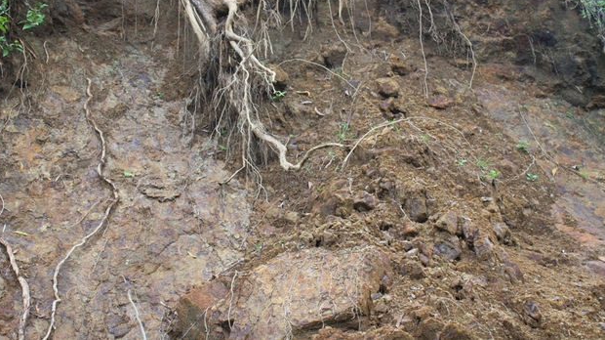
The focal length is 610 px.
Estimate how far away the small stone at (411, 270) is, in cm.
302.1
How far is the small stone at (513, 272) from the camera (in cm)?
313.3
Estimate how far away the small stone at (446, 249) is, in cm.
319.5
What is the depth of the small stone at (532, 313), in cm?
284.4
